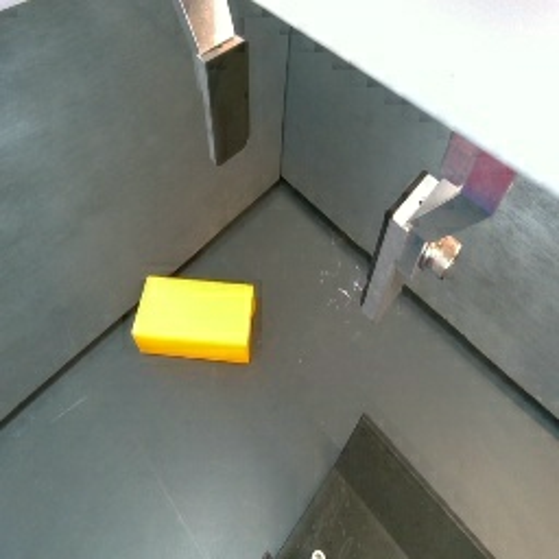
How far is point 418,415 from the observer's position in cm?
28.6

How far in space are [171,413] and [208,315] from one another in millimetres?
69

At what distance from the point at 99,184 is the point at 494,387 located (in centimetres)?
37.7

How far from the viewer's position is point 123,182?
318 millimetres

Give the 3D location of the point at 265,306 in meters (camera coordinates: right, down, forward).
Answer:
(-0.008, 0.018, 0.336)

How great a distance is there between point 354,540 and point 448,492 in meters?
0.081

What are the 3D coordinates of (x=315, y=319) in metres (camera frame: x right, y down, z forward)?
(0.041, 0.027, 0.329)

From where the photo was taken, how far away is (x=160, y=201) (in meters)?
0.336

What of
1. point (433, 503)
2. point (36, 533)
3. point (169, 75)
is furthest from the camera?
point (169, 75)

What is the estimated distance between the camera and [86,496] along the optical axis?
25.9 cm

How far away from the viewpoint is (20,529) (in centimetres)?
24.9

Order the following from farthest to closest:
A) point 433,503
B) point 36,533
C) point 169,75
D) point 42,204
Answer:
1. point 169,75
2. point 42,204
3. point 36,533
4. point 433,503

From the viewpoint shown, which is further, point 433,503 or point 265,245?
point 265,245

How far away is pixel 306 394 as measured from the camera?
29.5 centimetres

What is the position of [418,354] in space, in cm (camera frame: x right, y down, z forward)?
(13.3, 5.0, 31.1)

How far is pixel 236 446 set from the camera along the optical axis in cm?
27.5

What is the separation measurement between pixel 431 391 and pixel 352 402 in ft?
0.229

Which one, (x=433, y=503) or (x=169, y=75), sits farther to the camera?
(x=169, y=75)

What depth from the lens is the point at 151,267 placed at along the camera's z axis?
33.4 centimetres

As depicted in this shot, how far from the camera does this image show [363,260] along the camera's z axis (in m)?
0.361

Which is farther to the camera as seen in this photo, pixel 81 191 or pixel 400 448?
pixel 81 191

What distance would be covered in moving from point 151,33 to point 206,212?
138mm

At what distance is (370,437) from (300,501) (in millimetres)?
65
